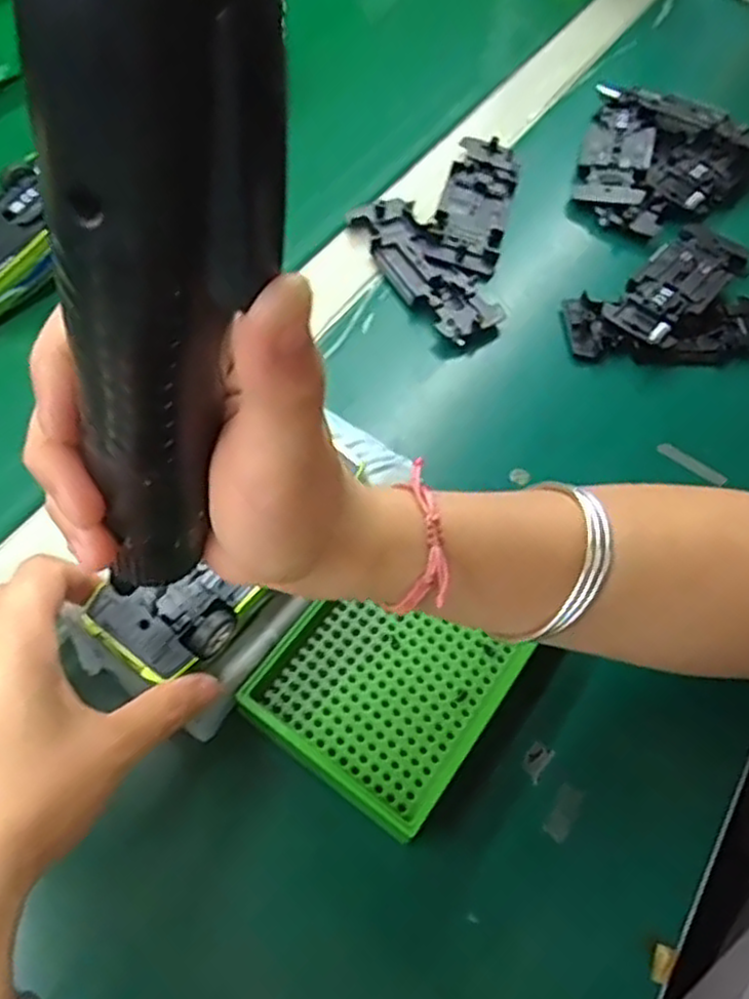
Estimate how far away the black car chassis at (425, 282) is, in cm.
47.8
